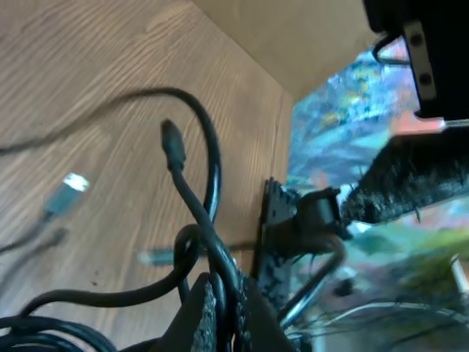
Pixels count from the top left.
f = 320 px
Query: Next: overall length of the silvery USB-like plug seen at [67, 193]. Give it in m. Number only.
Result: 0.063
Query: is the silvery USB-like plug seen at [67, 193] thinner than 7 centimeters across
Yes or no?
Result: Yes.
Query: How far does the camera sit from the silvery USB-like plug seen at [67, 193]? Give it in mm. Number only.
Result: 390
